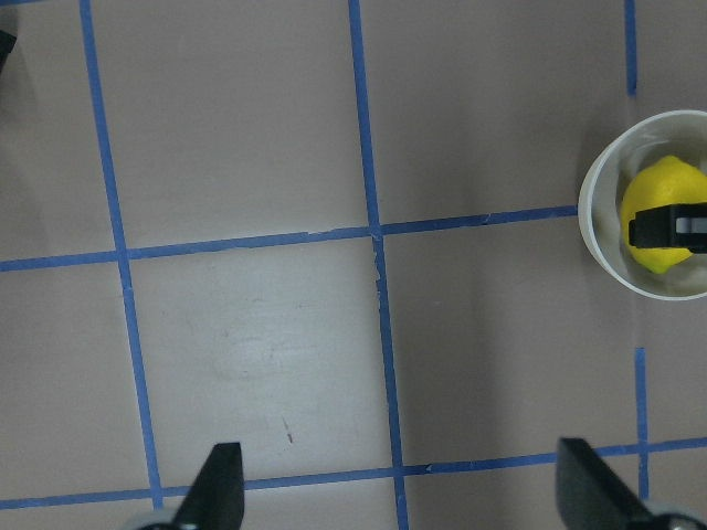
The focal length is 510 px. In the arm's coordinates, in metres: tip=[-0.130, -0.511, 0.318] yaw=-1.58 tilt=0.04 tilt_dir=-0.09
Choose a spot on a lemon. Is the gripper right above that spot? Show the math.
Lemon: pixel (671, 181)
Going straight down, the gripper lands at: (371, 303)
Error right in the image ≈ 0.244 m
Error up in the image ≈ 0.102 m
Image right, in the arm's axes = (cos(yaw), sin(yaw)) = (cos(-1.58), sin(-1.58)) = (-0.009, -1.000)
Image up, in the arm's axes = (-sin(yaw), cos(yaw)) = (1.000, -0.009)
Move = error right * image right + error up * image up = 0.244 * (-0.009, -1.000) + 0.102 * (1.000, -0.009) = (0.100, -0.245) m
New position = tip + move = (-0.130, -0.511) + (0.100, -0.245) = (-0.030, -0.756) m
Length of the move = sqrt(0.100^2 + (-0.245)^2) = 0.265 m
Lined up (within 0.02 m)? 0.265 >= 0.02, so no
